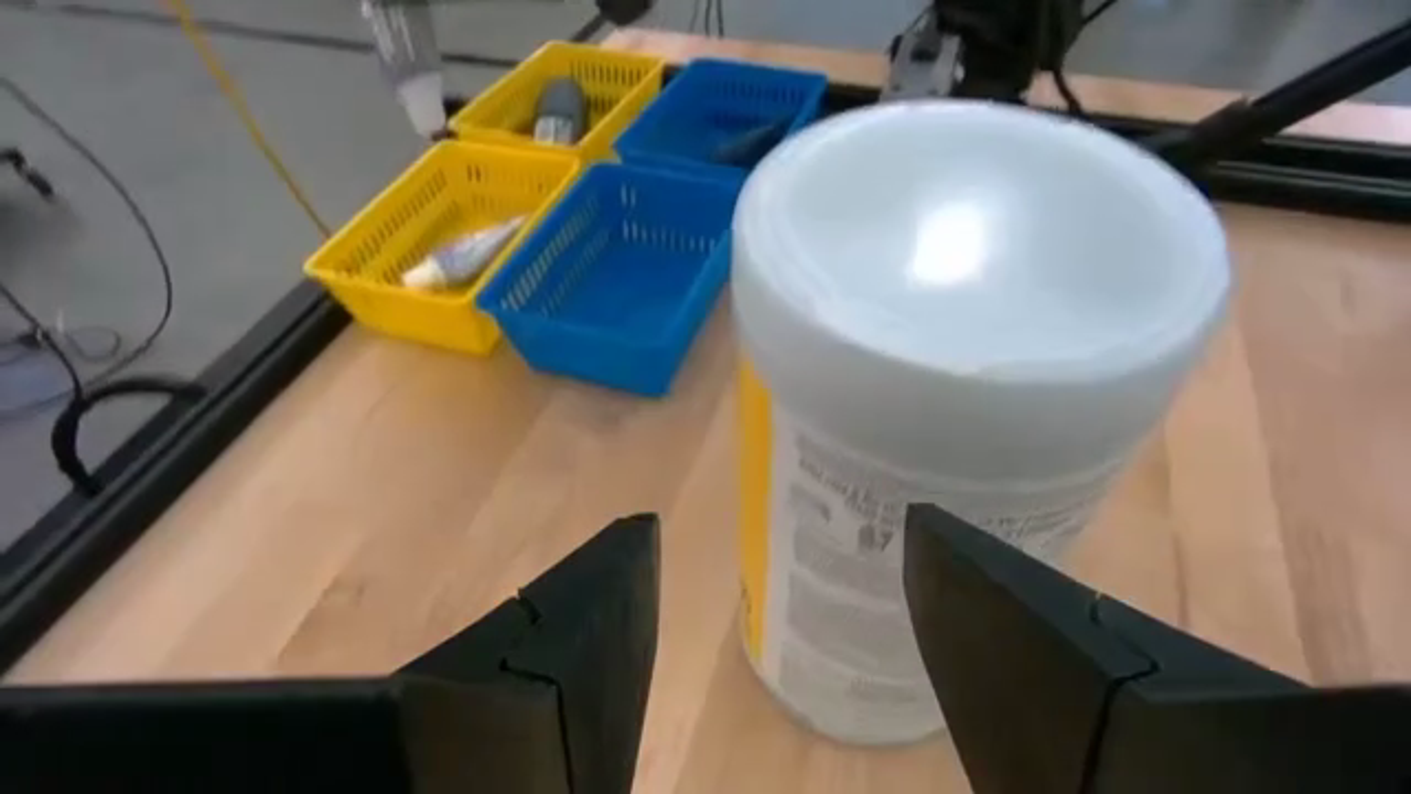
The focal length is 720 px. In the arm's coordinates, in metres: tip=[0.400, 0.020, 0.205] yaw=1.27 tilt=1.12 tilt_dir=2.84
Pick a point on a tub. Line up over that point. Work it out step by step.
Tub: pixel (971, 378)
Spot straight below the gripper: below the picture
Gap right in the picture ≈ 0.036 m
Gap up in the picture ≈ 0.028 m
Picture right, in the arm's axes = (cos(yaw), sin(yaw)) = (cos(1.27), sin(1.27)) = (0.296, 0.955)
Picture up, in the arm's axes = (-sin(yaw), cos(yaw)) = (-0.955, 0.296)
Move = gap right · picture right + gap up · picture up = 0.036 · (0.296, 0.955) + 0.028 · (-0.955, 0.296) = (-0.016, 0.043) m
Target = tip + move = (0.400, 0.020) + (-0.016, 0.043) = (0.384, 0.063) m
Distance to move = √((-0.016)² + 0.043²) = 0.046 m
Lined up before moving (within 0.02 m)? 0.046 ≥ 0.02, so no
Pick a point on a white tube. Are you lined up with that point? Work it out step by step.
White tube: pixel (461, 256)
Spot straight below the gripper: below the picture
Gap right in the picture ≈ -0.176 m
Gap up in the picture ≈ 0.336 m
Picture right, in the arm's axes = (cos(yaw), sin(yaw)) = (cos(1.27), sin(1.27)) = (0.296, 0.955)
Picture up, in the arm's axes = (-sin(yaw), cos(yaw)) = (-0.955, 0.296)
Move = gap right · picture right + gap up · picture up = -0.176 · (0.296, 0.955) + 0.336 · (-0.955, 0.296) = (-0.373, -0.069) m
Target = tip + move = (0.400, 0.020) + (-0.373, -0.069) = (0.027, -0.049) m
Distance to move = √((-0.373)² + (-0.069)²) = 0.379 m
Lined up (within 0.02 m)? 0.379 ≥ 0.02, so no
